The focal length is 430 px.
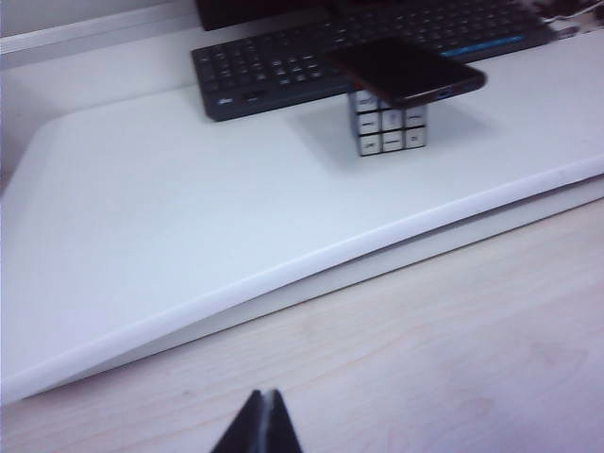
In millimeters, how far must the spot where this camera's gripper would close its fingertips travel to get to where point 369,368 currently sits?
175

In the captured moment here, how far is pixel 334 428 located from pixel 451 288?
127 millimetres

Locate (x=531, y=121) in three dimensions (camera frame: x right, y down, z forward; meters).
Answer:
(0.191, -0.092, 0.372)

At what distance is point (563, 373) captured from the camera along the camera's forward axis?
237 millimetres

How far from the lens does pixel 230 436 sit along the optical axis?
3.20 inches

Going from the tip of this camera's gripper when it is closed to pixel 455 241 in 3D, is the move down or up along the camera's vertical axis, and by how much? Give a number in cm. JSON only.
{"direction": "up", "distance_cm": 2.8}

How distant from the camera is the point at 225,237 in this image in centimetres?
30.4

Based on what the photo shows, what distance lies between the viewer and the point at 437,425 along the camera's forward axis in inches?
8.85

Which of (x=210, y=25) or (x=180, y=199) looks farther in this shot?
(x=210, y=25)

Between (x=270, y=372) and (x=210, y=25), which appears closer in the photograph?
(x=270, y=372)

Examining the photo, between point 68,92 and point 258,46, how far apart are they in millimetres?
264

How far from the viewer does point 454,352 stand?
10.16 inches

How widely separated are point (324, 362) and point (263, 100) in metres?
0.31

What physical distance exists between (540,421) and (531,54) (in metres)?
0.43

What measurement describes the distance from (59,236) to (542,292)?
13.95 inches

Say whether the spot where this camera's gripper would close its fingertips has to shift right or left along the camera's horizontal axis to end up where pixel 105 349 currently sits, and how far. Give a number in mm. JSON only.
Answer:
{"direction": "left", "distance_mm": 105}

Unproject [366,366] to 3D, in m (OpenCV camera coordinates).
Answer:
(0.034, 0.084, 0.259)

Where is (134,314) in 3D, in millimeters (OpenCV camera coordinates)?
(-104, 51, 254)

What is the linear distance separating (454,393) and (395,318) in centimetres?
6.1

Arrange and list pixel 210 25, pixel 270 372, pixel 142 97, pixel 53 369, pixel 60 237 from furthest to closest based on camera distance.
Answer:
pixel 142 97 > pixel 210 25 > pixel 60 237 > pixel 270 372 > pixel 53 369

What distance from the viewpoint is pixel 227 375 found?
0.883 feet

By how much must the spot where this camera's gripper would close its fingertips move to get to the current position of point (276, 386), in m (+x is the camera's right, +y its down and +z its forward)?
(-0.011, 0.057, 0.163)

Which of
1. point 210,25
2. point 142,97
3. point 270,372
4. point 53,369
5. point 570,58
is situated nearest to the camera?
point 53,369

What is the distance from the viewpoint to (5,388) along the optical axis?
0.738 feet

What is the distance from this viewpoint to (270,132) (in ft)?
1.43

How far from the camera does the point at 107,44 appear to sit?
0.56m

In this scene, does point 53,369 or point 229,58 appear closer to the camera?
point 53,369
